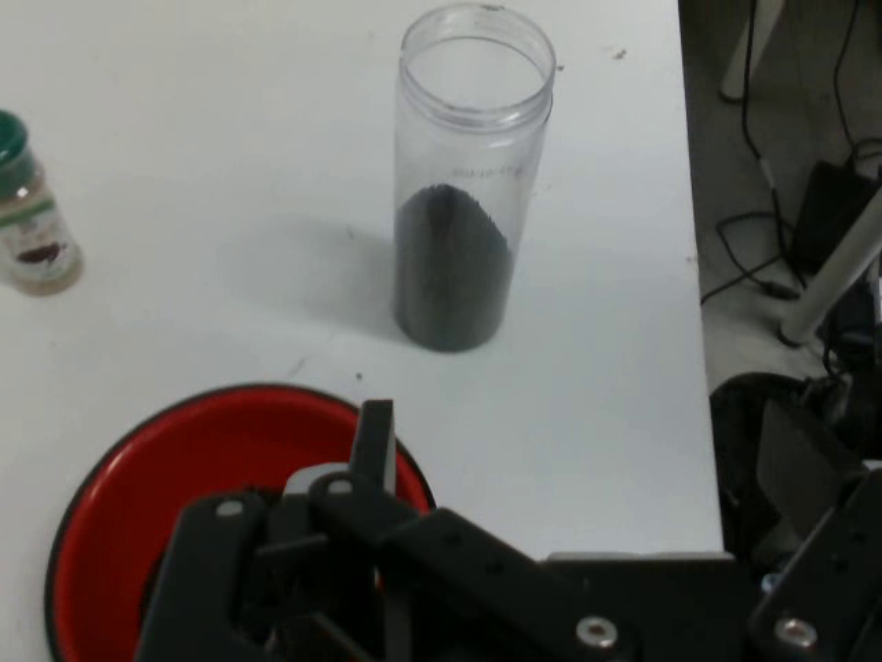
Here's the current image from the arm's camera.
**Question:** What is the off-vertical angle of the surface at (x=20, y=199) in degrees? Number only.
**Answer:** 1

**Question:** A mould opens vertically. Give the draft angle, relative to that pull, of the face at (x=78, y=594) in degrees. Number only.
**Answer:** 21

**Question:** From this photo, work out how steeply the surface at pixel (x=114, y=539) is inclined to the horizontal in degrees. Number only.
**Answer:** 67

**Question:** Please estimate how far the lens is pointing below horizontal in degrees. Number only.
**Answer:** 59

